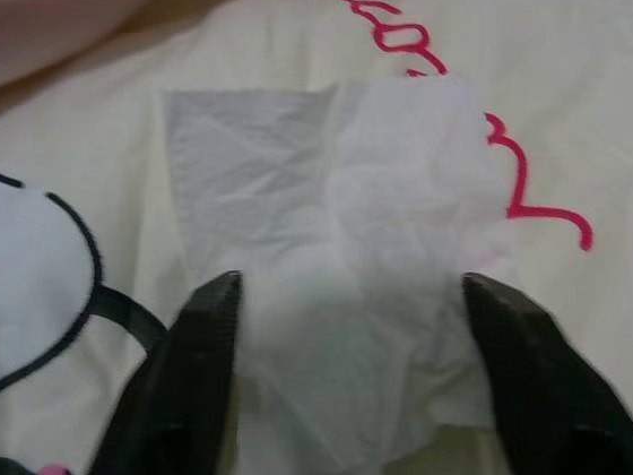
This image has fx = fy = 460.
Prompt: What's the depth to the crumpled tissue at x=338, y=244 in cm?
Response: approx. 11.2 cm

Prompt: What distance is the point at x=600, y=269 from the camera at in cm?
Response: approx. 11.3 cm

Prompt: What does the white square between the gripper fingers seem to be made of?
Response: It seems to be made of thin, soft tissue paper.

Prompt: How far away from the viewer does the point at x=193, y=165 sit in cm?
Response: approx. 11.5 cm

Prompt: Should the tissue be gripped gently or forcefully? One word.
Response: Gently

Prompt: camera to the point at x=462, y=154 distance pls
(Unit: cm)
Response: approx. 12.0 cm

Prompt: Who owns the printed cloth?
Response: Can't tell from the photo.

